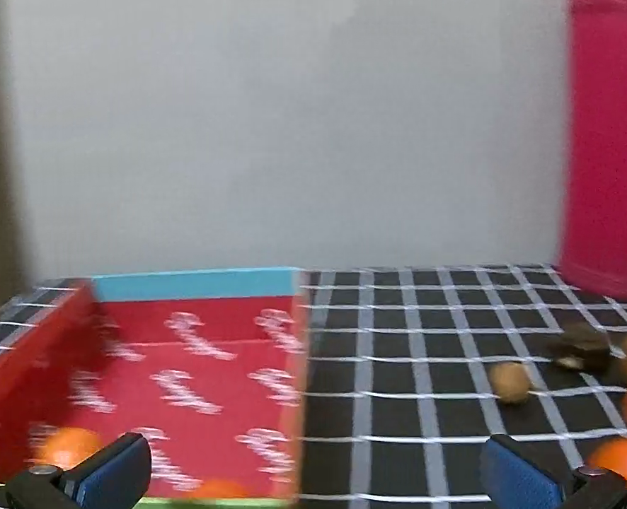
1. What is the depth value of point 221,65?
0.547 m
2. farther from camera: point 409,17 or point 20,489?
point 409,17
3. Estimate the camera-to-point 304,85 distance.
0.545 m
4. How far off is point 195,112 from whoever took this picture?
0.564 m
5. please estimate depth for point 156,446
0.271 m
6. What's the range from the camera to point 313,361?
0.370 m
